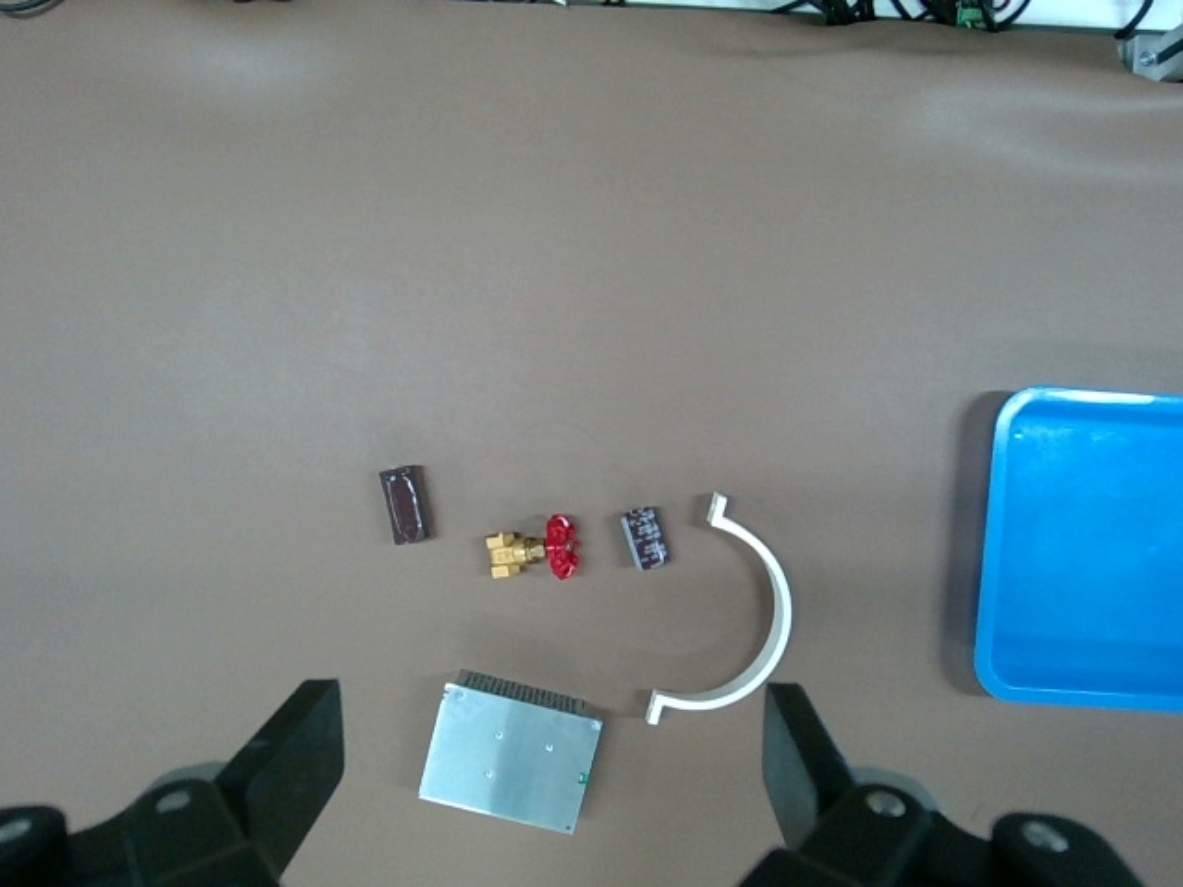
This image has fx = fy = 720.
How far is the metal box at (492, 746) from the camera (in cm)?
57.7
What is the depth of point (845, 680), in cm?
61.8
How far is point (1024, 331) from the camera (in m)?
0.612
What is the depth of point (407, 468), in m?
0.587
